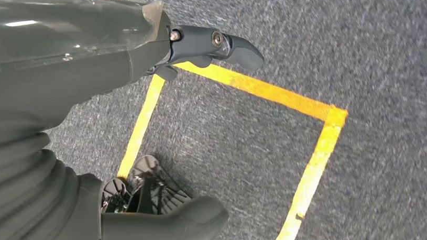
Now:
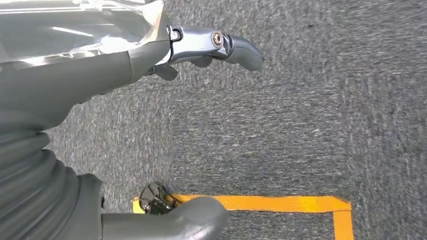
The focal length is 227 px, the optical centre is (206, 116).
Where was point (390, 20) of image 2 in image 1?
out of view
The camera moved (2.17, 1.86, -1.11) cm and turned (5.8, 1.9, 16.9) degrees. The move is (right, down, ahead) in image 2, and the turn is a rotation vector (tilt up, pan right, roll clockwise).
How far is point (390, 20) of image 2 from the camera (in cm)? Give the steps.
Same point in image 1: out of view, so can't triangulate
Depth ≈ 41.8 cm
